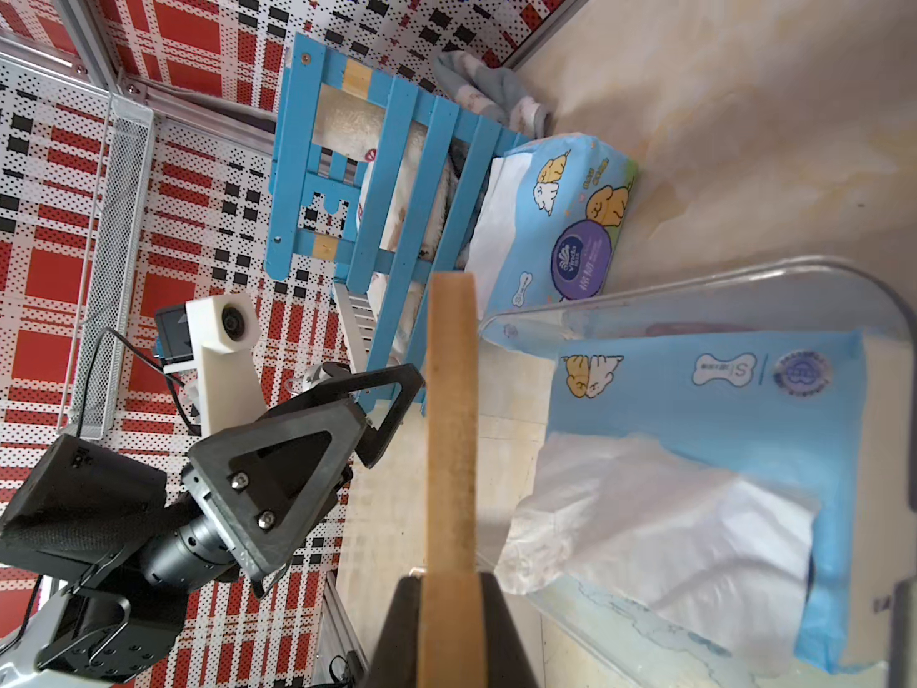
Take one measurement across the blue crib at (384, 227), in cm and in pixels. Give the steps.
True size ≈ 17.6 cm
Edges: (271, 175), (455, 260)
Size in the image = √((455 - 271)² + (260 - 175)²) = 203 px
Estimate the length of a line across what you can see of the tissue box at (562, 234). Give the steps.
True size ≈ 11.2 cm
Edges: (480, 211), (615, 249)
Size in the image = √((615 - 480)² + (249 - 211)²) = 140 px
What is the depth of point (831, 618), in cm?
12.7
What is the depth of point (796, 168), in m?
0.20
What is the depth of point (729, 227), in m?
0.23
